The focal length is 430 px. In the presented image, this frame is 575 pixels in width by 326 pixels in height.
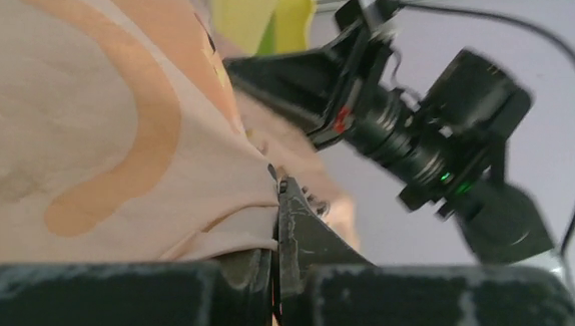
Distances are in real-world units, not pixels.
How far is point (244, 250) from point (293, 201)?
35 mm

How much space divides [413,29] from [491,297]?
85.8cm

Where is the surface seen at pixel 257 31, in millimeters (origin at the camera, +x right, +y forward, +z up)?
(-34, 485, 151)

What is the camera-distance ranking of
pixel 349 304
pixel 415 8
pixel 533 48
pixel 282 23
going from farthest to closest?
pixel 415 8, pixel 533 48, pixel 282 23, pixel 349 304

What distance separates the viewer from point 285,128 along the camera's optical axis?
0.295m

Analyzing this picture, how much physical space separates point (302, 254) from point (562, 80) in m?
0.842

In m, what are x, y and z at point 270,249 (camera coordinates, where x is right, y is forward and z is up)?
(-0.003, 0.087, -0.017)

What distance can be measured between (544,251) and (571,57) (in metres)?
0.581

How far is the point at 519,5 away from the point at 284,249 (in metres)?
0.876

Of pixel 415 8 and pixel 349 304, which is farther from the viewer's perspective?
pixel 415 8

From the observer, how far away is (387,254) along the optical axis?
76.3 centimetres

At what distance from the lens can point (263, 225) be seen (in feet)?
0.330

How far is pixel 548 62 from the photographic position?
2.500 feet

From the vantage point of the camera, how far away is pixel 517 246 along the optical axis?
32.6 cm

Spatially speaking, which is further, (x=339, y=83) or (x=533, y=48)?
(x=533, y=48)

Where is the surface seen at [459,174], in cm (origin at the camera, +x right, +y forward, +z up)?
(13.6, 34.2, -0.8)

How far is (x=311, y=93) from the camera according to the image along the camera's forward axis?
1.022ft

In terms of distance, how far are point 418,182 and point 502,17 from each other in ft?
1.912

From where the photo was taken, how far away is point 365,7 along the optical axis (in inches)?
14.45

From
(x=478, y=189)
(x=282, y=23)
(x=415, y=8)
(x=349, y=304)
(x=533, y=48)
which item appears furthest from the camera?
(x=415, y=8)

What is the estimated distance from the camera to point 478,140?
0.337 metres

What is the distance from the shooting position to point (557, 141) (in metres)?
0.738

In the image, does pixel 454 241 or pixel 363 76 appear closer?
pixel 363 76
